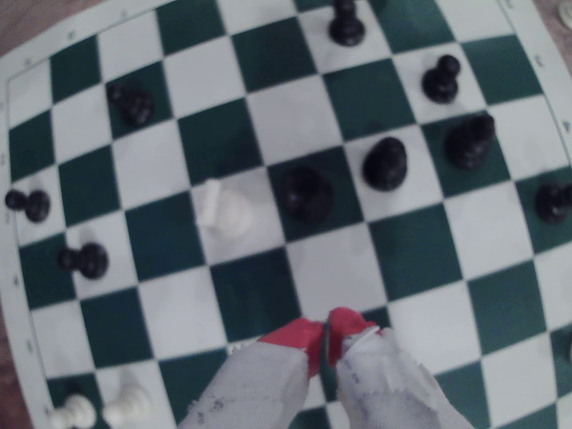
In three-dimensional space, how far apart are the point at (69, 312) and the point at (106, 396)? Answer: Approx. 49 mm.
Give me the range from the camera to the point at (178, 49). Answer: Approx. 244 mm.
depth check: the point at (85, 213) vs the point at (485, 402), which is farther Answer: The point at (85, 213).
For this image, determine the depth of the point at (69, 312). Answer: Approx. 232 mm.
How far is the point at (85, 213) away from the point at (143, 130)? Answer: Approx. 53 mm.
